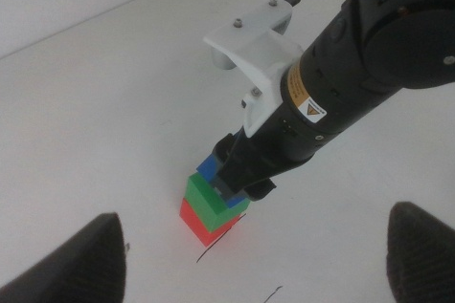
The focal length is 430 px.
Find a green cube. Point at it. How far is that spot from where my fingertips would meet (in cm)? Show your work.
Where the fingertips would meet: at (262, 237), depth ≈ 11.9 cm
Green cube: at (211, 208), depth ≈ 43.0 cm
Ahead = object depth − fingertip depth = 43.0 − 11.9 = 31.1 cm
Right of the fingertips ≈ -4.1 cm
Down from the fingertips ≈ 4.7 cm
Total distance = √(ahead² + right² + down²) = √(31.1² + (-4.1)² + 4.7²) = 31.7 cm
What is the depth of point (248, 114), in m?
0.309
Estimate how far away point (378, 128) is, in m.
0.651
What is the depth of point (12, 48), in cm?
59.0
